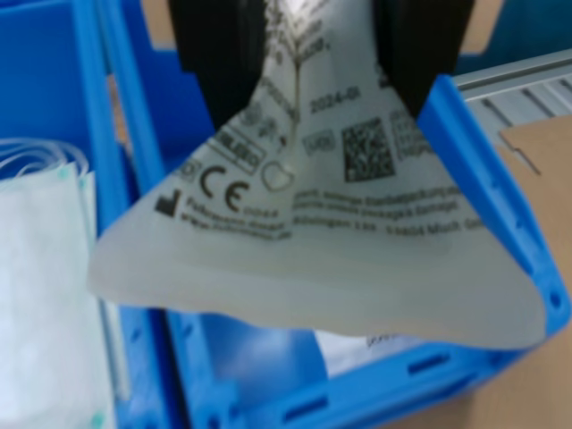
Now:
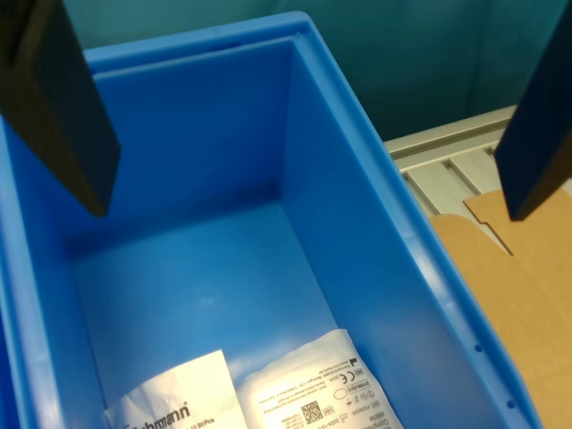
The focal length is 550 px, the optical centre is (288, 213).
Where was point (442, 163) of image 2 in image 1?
[480, 100]
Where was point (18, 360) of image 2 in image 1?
[143, 172]
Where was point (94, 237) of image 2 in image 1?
[175, 143]
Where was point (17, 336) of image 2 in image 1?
[141, 159]
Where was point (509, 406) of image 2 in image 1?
[518, 226]
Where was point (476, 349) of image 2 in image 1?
[493, 184]
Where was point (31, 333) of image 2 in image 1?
[150, 158]
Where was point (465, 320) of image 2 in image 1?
[484, 165]
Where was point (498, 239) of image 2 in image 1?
[528, 163]
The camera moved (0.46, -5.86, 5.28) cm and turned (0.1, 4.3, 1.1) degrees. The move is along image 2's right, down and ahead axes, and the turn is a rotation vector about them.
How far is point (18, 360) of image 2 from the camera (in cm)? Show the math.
Same point in image 1: (143, 172)
Lens distortion: small
Without the rotation = (143, 172) rotated by (-0.1, -4.3, -1.1) degrees = (97, 175)
Disparity in y = 175 - 360 = -185 px
Pixels from centre = 175 - 213 = -38 px
Depth = (focal length * move down - pixels from centre * move ahead) / disparity = (550 * (-5.86) - (-38) * 5.28) / (-185) = (-3223 - (-200.64)) / (-185) = -3022.36 / (-185) = 16.3 cm
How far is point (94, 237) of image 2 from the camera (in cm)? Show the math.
Same point in image 1: (175, 143)
Lens distortion: small
Without the rotation = (175, 143) rotated by (-0.1, -4.3, -1.1) degrees = (130, 145)
Disparity in y = 145 - 237 = -92 px
Pixels from centre = 145 - 213 = -68 px
Depth = (focal length * move down - pixels from centre * move ahead) / disparity = (550 * (-5.86) - (-68) * 5.28) / (-92) = (-3223 - (-359.04)) / (-92) = -2863.96 / (-92) = 31.1 cm
